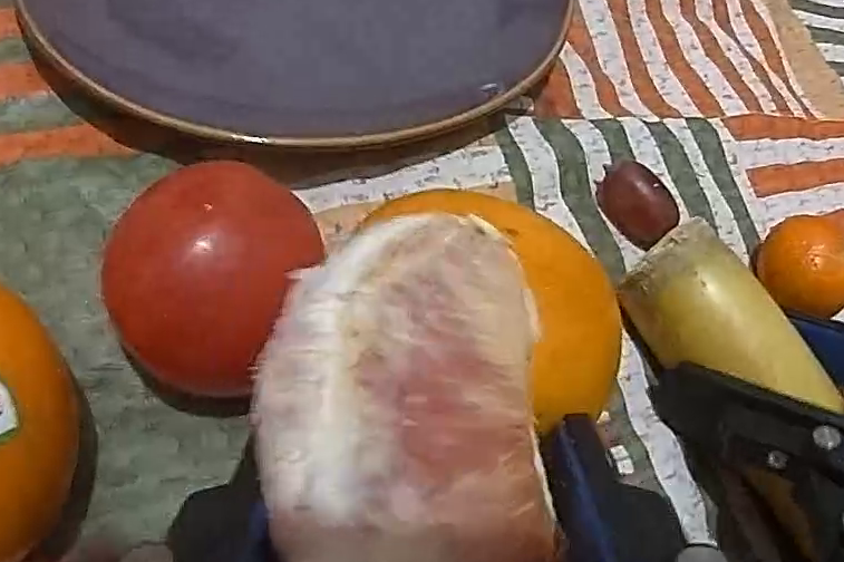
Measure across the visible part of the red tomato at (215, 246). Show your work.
True size ≈ 4.5 cm
Endpoints: (147, 371), (258, 170)
Apparent size = √((258 − 147)² + (371 − 170)²) = 230 px
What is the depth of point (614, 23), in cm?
25.7
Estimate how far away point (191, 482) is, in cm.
13.2
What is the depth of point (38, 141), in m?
0.163
